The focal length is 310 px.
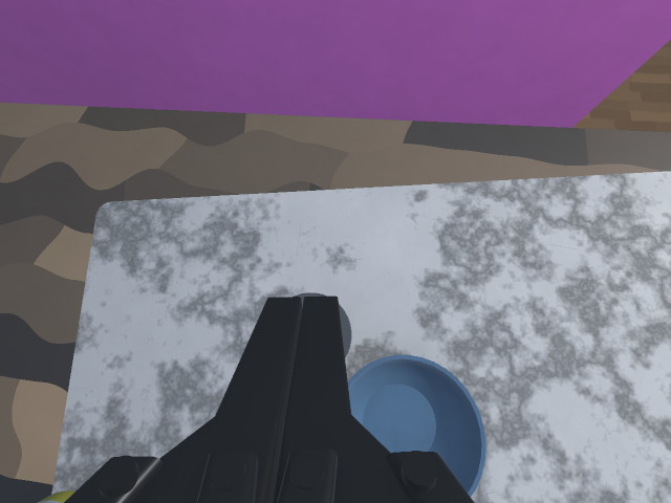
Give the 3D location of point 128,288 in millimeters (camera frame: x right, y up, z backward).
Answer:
(-193, -35, -288)

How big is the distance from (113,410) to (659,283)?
486 mm

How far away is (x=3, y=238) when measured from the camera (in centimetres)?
30.6

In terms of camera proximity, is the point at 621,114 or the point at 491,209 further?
the point at 621,114

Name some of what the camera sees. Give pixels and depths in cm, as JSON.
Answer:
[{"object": "bowl", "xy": [420, 413], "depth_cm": 25.0}]

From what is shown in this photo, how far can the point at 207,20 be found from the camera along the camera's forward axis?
47.3 cm

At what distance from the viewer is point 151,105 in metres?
0.674

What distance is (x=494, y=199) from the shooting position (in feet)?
0.976

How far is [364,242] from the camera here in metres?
0.291

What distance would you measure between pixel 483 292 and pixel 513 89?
18.47 inches

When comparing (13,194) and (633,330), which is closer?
(633,330)

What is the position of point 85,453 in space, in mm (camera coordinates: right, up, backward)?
(-206, -166, -255)

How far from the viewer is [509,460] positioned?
0.243m

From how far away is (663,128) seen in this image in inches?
45.62

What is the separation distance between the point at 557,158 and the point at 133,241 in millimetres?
423

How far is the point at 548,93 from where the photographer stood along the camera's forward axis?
0.558 m

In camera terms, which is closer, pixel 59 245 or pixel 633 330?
pixel 633 330

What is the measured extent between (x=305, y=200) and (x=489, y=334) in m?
0.206
